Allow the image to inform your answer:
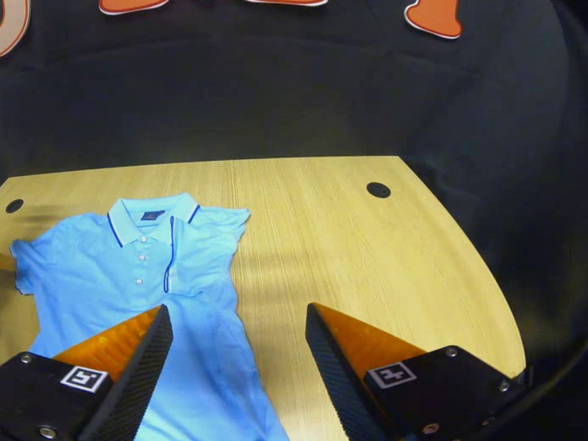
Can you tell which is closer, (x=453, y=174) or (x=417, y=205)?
(x=417, y=205)

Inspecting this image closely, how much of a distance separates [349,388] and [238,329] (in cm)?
23.4

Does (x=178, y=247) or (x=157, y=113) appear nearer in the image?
(x=178, y=247)

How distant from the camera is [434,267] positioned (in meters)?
0.398

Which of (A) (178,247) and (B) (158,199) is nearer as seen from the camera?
(A) (178,247)

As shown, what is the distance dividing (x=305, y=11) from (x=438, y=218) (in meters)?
0.475

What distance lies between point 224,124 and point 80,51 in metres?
0.316

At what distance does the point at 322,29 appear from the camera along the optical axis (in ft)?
1.078

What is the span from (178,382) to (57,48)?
58.0 centimetres

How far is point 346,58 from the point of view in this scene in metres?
0.386

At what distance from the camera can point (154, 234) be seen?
373 millimetres

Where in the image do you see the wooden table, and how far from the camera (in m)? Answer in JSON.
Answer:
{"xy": [384, 266], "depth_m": 0.396}

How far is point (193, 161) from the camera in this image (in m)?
0.542

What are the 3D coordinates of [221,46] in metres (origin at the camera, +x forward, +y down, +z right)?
(0.326, -0.304, -0.097)

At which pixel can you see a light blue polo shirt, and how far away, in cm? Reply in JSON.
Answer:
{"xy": [129, 282], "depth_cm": 31.1}

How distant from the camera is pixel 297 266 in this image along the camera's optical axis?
1.252ft

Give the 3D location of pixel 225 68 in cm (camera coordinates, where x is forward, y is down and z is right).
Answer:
(36.5, -27.9, -9.9)

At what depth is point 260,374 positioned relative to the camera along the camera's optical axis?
0.258 meters

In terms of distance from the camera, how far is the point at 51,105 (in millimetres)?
310
